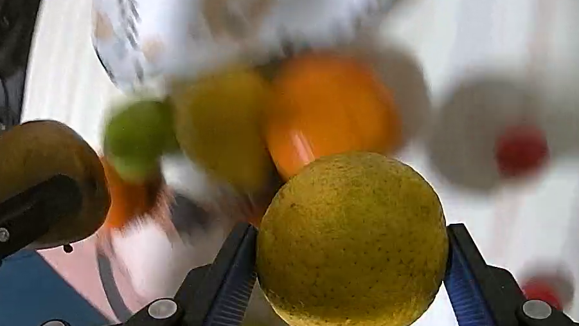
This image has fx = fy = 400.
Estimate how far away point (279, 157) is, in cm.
16.6
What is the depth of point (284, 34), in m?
0.204
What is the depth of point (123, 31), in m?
0.269
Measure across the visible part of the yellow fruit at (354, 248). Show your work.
Actual size ≈ 4.8 cm
Opposite edges: (257, 240), (447, 256)
Size in pixels = √((447 − 257)² + (256 − 240)²) = 191 px
